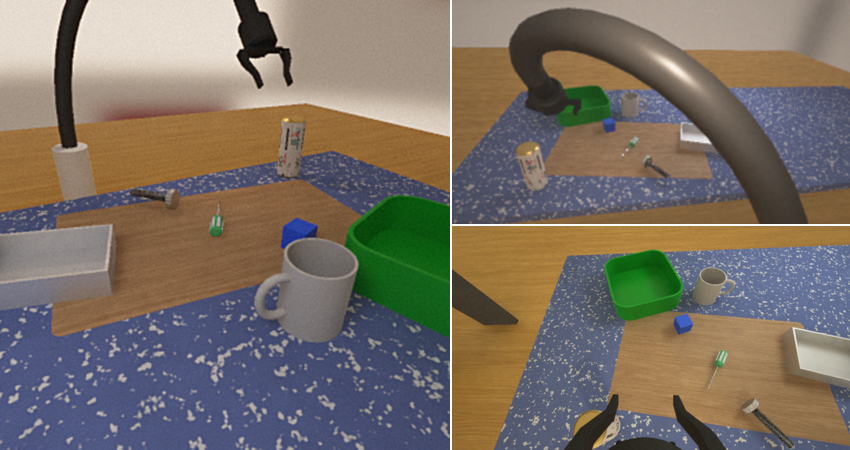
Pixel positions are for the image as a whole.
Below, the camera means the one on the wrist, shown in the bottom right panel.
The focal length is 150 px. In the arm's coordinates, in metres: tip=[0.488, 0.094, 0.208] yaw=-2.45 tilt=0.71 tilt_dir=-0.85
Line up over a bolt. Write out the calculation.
Bolt: at (752, 407)
Where the gripper would land, going straight down: (647, 409)
Gap right in the image ≈ 0.221 m
Gap up in the image ≈ 0.005 m
Image right, in the arm's axes = (cos(yaw), sin(yaw)) = (cos(-2.45), sin(-2.45)) = (-0.770, -0.638)
Image up, in the arm's axes = (-sin(yaw), cos(yaw)) = (0.638, -0.770)
Move = gap right × image right + gap up × image up = 0.221 × (-0.770, -0.638) + 0.005 × (0.638, -0.770) = (-0.167, -0.145) m
Target = tip + move = (0.488, 0.094) + (-0.167, -0.145) = (0.321, -0.051) m
Distance to move = √((-0.167)² + (-0.145)²) = 0.221 m
Lined up to begin with (within 0.02 m)? 0.221 ≥ 0.02, so no
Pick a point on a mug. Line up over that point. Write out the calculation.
Mug: at (709, 291)
Where the gripper would land, going straight down: (647, 409)
Gap right in the image ≈ 0.181 m
Gap up in the image ≈ 0.312 m
Image right, in the arm's axes = (cos(yaw), sin(yaw)) = (cos(-2.45), sin(-2.45)) = (-0.770, -0.638)
Image up, in the arm's axes = (-sin(yaw), cos(yaw)) = (0.638, -0.770)
Move = gap right × image right + gap up × image up = 0.181 × (-0.770, -0.638) + 0.312 × (0.638, -0.770) = (0.060, -0.356) m
Target = tip + move = (0.488, 0.094) + (0.060, -0.356) = (0.548, -0.262) m
Distance to move = √(0.060² + (-0.356)²) = 0.361 m
Lined up to begin with (within 0.02 m)? 0.361 ≥ 0.02, so no
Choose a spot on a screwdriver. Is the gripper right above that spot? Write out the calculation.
Screwdriver: at (720, 362)
Where the gripper would land, going straight down: (647, 409)
Gap right in the image ≈ 0.182 m
Gap up in the image ≈ 0.107 m
Image right, in the arm's axes = (cos(yaw), sin(yaw)) = (cos(-2.45), sin(-2.45)) = (-0.770, -0.638)
Image up, in the arm's axes = (-sin(yaw), cos(yaw)) = (0.638, -0.770)
Move = gap right × image right + gap up × image up = 0.182 × (-0.770, -0.638) + 0.107 × (0.638, -0.770) = (-0.072, -0.199) m
Target = tip + move = (0.488, 0.094) + (-0.072, -0.199) = (0.416, -0.105) m
Distance to move = √((-0.072)² + (-0.199)²) = 0.212 m
Lined up (within 0.02 m)? 0.212 ≥ 0.02, so no
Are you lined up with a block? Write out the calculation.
Block: at (682, 323)
Where the gripper would land, going straight down: (647, 409)
Gap right in the image ≈ 0.098 m
Gap up in the image ≈ 0.215 m
Image right, in the arm's axes = (cos(yaw), sin(yaw)) = (cos(-2.45), sin(-2.45)) = (-0.770, -0.638)
Image up, in the arm's axes = (-sin(yaw), cos(yaw)) = (0.638, -0.770)
Move = gap right × image right + gap up × image up = 0.098 × (-0.770, -0.638) + 0.215 × (0.638, -0.770) = (0.062, -0.228) m
Target = tip + move = (0.488, 0.094) + (0.062, -0.228) = (0.550, -0.134) m
Distance to move = √(0.062² + (-0.228)²) = 0.236 m
Lined up (within 0.02 m)? 0.236 ≥ 0.02, so no
